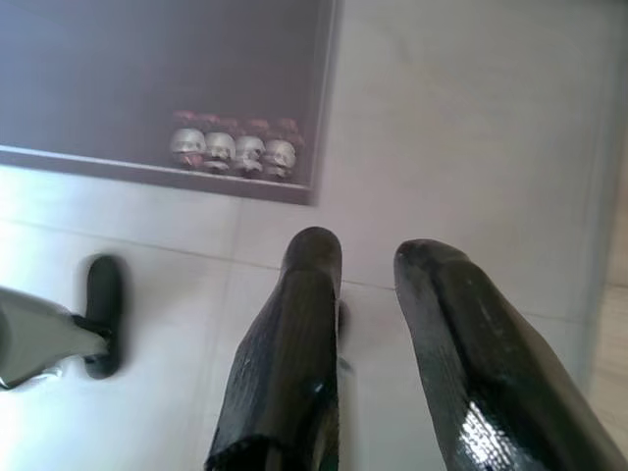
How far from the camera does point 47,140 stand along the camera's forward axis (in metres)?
0.626

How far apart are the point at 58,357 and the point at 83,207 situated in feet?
0.811

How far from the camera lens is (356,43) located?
635 mm

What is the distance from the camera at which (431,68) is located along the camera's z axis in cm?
64.6

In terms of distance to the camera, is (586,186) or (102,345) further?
(586,186)

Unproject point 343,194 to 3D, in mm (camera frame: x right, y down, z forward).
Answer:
(45, -57, 633)

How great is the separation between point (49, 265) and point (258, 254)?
334 millimetres

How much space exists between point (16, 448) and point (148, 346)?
262 millimetres

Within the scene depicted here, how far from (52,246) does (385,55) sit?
2.022ft

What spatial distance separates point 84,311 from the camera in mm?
622

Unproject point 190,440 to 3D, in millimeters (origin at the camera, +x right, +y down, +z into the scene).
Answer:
(-198, 332, 622)

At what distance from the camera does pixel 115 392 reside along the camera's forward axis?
0.621 metres

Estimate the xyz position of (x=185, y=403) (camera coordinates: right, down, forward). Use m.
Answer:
(-0.206, 0.275, 0.623)

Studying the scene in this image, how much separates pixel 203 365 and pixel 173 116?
400mm

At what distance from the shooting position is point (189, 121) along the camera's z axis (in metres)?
0.626

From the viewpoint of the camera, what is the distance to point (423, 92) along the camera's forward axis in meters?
0.642

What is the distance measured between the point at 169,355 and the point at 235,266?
6.91 inches

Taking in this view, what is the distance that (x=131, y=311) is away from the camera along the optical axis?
62.5 cm

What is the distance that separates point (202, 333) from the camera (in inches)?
24.75
